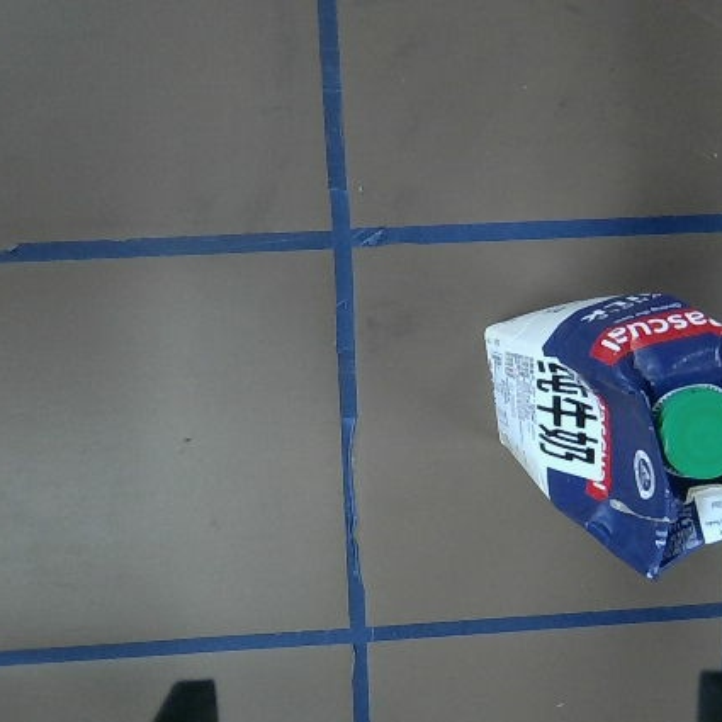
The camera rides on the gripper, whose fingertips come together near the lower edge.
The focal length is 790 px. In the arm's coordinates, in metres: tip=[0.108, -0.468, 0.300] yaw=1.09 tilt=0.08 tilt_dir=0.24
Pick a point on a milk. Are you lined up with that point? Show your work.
Milk: at (629, 434)
Where the gripper would land: (388, 428)
Offset right in the picture ≈ 0.082 m
Offset up in the picture ≈ 0.028 m
Picture right, in the arm's axes = (cos(yaw), sin(yaw)) = (cos(1.09), sin(1.09)) = (0.462, 0.887)
Picture up, in the arm's axes = (-sin(yaw), cos(yaw)) = (-0.887, 0.462)
Move = offset right × picture right + offset up × picture up = 0.082 × (0.462, 0.887) + 0.028 × (-0.887, 0.462) = (0.013, 0.086) m
New position = tip + move = (0.108, -0.468) + (0.013, 0.086) = (0.121, -0.382) m
Distance to move = √(0.013² + 0.086²) = 0.087 m
Lined up (within 0.02 m)? 0.087 ≥ 0.02, so no
